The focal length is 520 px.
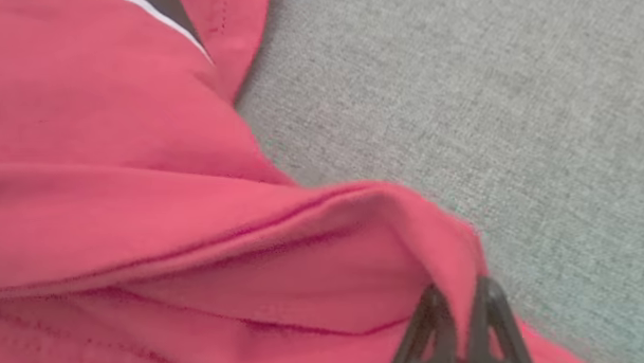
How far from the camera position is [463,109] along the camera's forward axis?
14.9 cm

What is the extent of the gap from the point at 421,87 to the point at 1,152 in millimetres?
103

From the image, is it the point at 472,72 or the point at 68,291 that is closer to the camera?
the point at 68,291

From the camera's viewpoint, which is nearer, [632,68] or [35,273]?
[35,273]

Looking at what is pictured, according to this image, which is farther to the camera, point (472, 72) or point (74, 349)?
point (472, 72)

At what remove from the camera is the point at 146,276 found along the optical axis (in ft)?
0.38

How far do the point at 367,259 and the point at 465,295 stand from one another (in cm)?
2.4

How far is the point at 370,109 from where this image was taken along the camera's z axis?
0.502 feet

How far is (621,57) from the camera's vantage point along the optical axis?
0.511 ft

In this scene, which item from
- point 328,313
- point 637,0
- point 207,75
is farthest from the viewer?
point 637,0

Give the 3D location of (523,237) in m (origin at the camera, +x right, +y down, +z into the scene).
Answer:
(0.050, 0.014, 0.124)

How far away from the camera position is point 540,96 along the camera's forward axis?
14.9 centimetres

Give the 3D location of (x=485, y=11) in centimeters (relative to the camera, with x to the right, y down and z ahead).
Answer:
(5.4, -5.7, 17.2)

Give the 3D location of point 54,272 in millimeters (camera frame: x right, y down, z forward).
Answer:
(-51, 18, 114)

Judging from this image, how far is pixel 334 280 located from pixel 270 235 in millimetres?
16

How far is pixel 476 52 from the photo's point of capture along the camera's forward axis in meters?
0.16

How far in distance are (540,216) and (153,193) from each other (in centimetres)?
9.0

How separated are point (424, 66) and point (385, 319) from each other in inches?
3.33

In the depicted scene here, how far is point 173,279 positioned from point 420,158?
6.8 centimetres

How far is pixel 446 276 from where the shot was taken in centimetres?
9.0

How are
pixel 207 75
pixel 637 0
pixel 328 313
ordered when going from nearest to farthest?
1. pixel 328 313
2. pixel 207 75
3. pixel 637 0

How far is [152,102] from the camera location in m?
0.13

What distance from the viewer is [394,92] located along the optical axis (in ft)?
0.51
